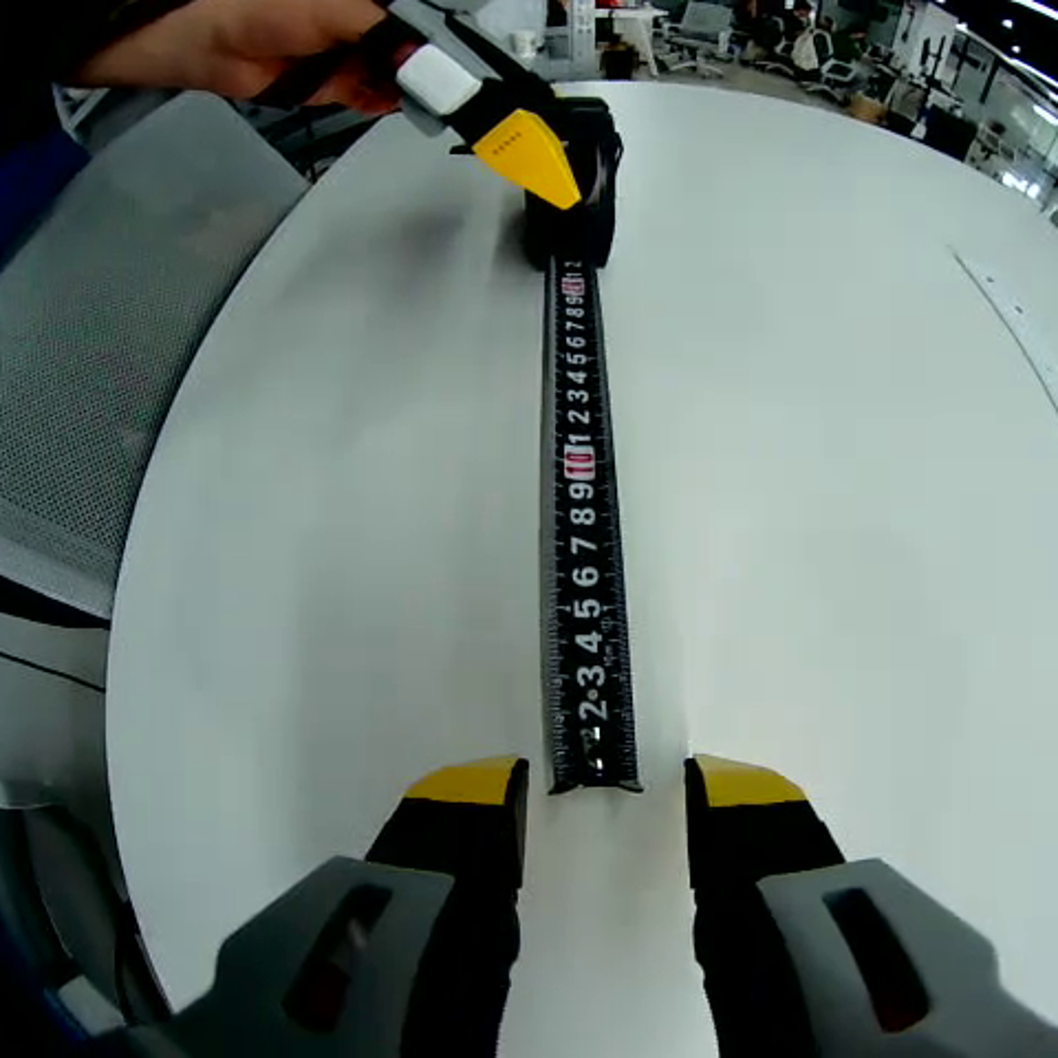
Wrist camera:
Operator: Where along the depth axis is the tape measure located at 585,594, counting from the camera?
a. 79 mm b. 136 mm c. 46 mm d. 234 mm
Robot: b
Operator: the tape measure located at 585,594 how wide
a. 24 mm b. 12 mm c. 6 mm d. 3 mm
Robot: a
